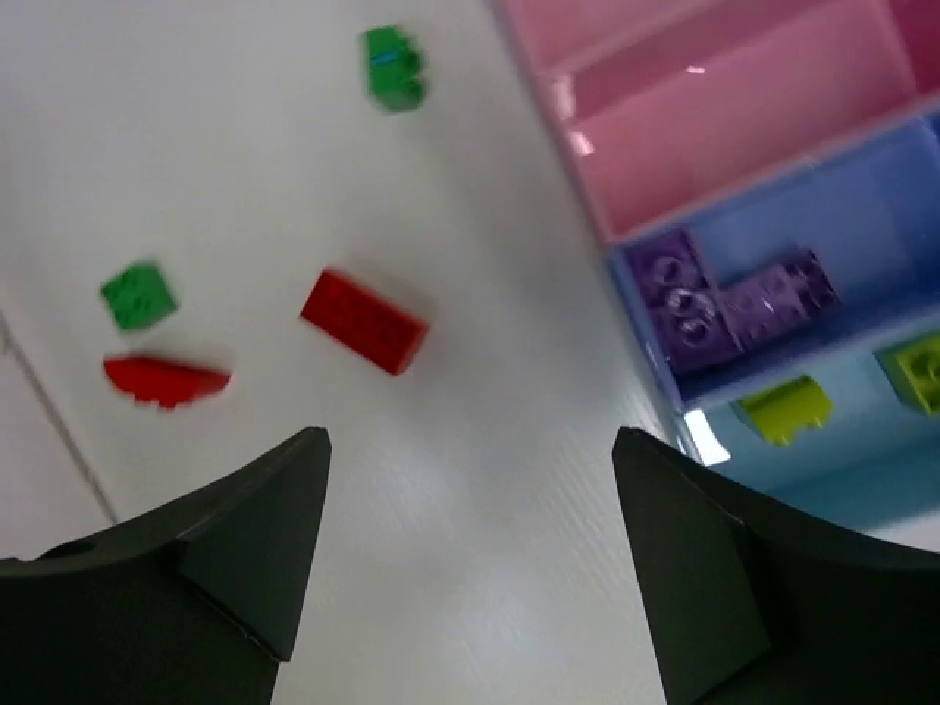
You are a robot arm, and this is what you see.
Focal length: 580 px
<question>Someone meant to say 'the right one' of the red lego at <341, 307> and the dark green lego at <138, 297>, as the camera sees them, but said 'the left one' by mistake. Which did they intend, the dark green lego at <138, 297> or the red lego at <341, 307>?</question>
<answer>The red lego</answer>
<question>If this image were rotated 180 degrees, on which side of the red lego at <341, 307> would the dark green lego at <138, 297> be, left or right?</question>
<answer>Right</answer>
